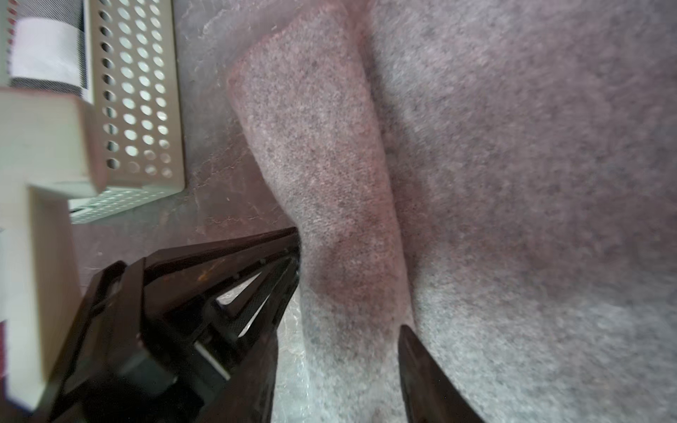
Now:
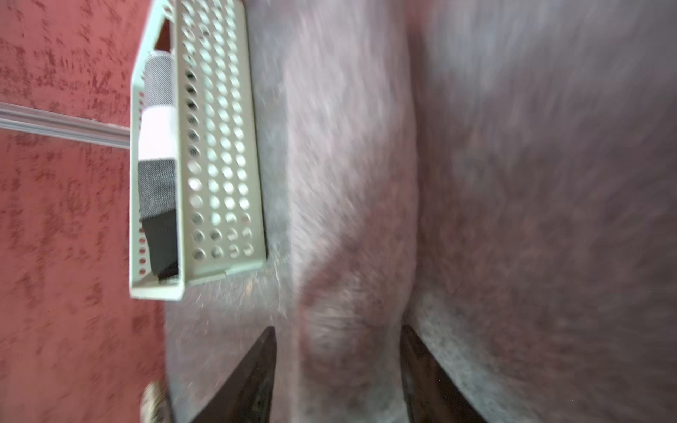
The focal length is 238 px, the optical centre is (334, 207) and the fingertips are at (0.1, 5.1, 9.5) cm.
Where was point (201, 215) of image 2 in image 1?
[114, 128]
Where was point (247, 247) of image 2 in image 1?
[165, 170]
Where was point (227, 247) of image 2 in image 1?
[144, 165]
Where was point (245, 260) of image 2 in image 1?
[163, 182]
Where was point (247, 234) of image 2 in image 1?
[166, 160]
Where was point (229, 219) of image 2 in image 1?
[146, 141]
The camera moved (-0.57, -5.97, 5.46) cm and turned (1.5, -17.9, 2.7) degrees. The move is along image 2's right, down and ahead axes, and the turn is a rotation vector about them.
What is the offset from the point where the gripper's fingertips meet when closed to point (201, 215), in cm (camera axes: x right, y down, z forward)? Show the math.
Same point in image 1: (114, 128)
Lens distortion: small, but non-square pixels can throw off triangulation
Depth ≈ 21.3 cm
Right of the camera = (x − centre x) × depth ÷ focal length = (201 − 334) × 21.3 ÷ 238 = -11.9 cm
Down from the camera = (y − centre y) × depth ÷ focal length = (215 − 207) × 21.3 ÷ 238 = 0.7 cm
From the fingertips = (right, down, depth) − fingertips = (-11.9, 0.7, 21.3) − (0.1, 5.1, 9.5) = (-12.0, -4.4, 11.8) cm
Between the fingers? no
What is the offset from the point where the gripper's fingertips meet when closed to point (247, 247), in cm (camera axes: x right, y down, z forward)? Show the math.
Same point in image 1: (165, 170)
Lens distortion: small, but non-square pixels can throw off triangulation
Depth ≈ 23.9 cm
Right of the camera ≈ -8.8 cm
Down from the camera ≈ 3.8 cm
From the fingertips = (right, down, depth) − fingertips = (-8.8, 3.8, 23.9) − (0.1, 5.1, 9.5) = (-8.9, -1.3, 14.4) cm
Between the fingers? no
